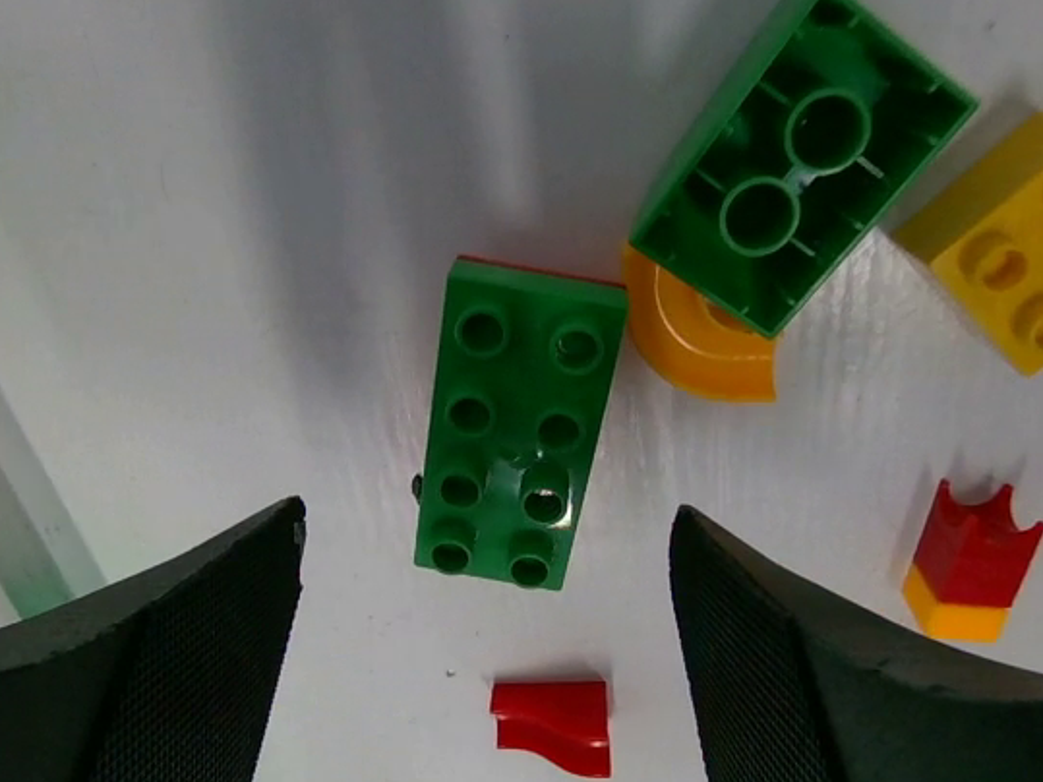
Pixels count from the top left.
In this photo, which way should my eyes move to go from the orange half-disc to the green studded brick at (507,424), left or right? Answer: left
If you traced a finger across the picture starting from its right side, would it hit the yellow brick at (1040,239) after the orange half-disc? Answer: no
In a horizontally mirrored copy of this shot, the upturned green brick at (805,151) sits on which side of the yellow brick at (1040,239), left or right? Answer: right
